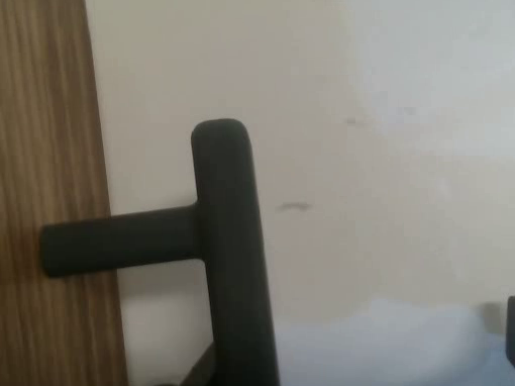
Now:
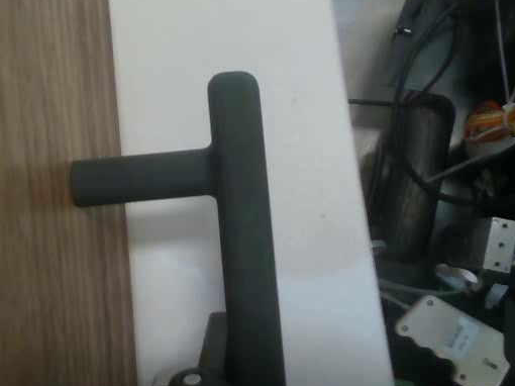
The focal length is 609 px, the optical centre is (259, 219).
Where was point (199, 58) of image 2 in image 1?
out of view
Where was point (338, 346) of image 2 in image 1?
out of view
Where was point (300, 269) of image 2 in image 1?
out of view
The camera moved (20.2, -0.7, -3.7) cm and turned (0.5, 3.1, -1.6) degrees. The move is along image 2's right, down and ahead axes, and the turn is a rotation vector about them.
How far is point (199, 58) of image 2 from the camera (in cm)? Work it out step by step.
In image 1: out of view, so can't triangulate
Depth by eye ≈ 24.4 cm
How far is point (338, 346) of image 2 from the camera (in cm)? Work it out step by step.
In image 1: out of view, so can't triangulate
Depth by eye ≈ 23.5 cm
